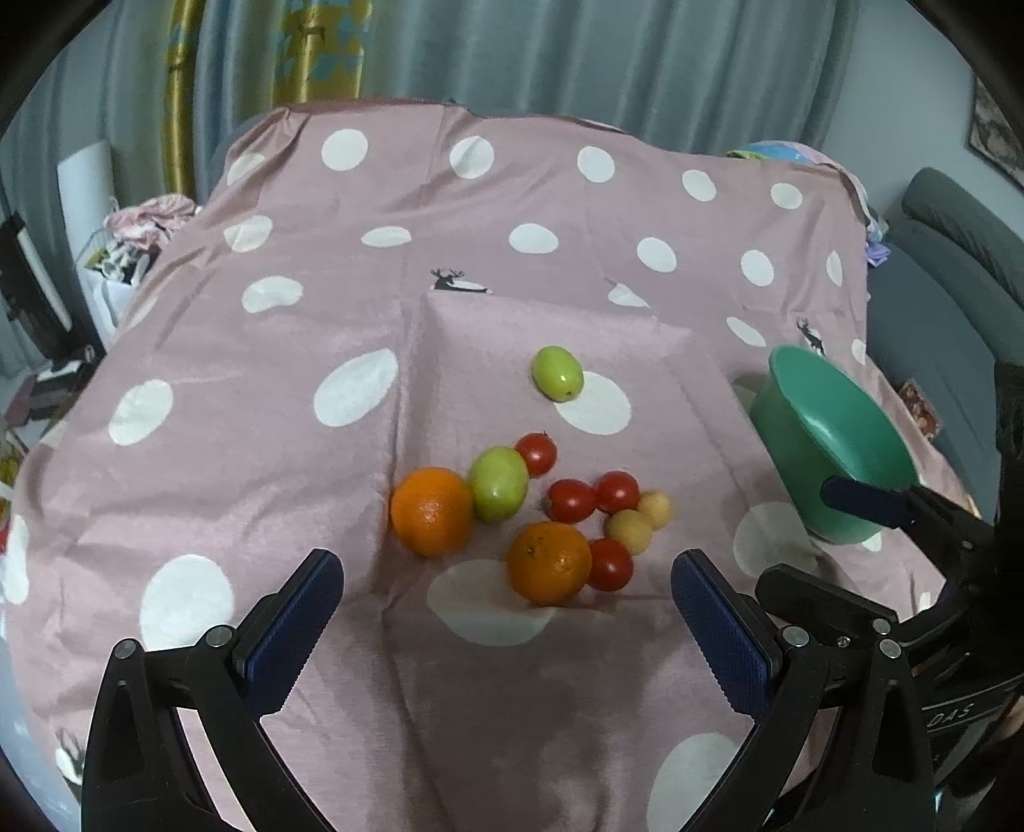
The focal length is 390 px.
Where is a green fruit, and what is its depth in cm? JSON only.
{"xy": [556, 371], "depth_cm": 29.2}
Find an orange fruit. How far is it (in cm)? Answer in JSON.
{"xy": [432, 504], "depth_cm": 18.9}
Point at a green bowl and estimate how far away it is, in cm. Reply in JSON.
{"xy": [823, 406], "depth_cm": 33.5}
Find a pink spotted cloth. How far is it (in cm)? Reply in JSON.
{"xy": [343, 328], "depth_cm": 31.0}
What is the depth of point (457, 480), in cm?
20.3
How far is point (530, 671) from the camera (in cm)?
15.1
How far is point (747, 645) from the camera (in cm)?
6.3
